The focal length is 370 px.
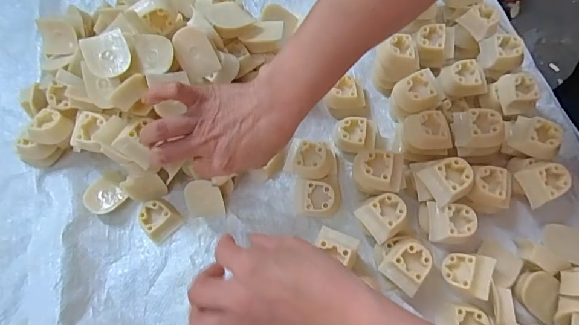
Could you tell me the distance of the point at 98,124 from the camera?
362 millimetres

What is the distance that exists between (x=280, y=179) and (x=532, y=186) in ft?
0.825

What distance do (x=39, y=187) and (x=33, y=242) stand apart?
6.3 centimetres

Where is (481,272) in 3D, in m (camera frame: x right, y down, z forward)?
(0.174, 0.100, 0.336)

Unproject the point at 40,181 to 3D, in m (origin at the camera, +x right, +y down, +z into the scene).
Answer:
(-0.281, 0.021, 0.419)

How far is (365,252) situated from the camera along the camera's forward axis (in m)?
0.378

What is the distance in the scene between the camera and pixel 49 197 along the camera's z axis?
40.9 cm

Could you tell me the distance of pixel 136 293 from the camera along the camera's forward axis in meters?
0.372

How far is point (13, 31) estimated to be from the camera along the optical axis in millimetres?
506

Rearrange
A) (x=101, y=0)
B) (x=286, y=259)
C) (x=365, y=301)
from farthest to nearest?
(x=101, y=0) → (x=286, y=259) → (x=365, y=301)

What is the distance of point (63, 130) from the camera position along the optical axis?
399 mm

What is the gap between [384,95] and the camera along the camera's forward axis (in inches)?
17.22

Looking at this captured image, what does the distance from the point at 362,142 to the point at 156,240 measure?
9.45 inches

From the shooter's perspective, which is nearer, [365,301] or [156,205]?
[365,301]

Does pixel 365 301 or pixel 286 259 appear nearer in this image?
pixel 365 301

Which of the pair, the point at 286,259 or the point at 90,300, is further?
the point at 90,300

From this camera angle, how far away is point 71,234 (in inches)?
14.92

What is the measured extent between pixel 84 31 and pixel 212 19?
186 mm

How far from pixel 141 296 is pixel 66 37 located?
30.6 centimetres

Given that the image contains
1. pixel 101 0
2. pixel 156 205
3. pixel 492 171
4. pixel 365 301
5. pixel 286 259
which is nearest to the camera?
pixel 365 301

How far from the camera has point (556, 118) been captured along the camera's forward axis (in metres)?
0.424

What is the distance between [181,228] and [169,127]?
0.139 metres

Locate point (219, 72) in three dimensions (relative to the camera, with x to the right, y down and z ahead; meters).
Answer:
(-0.067, -0.086, 0.355)
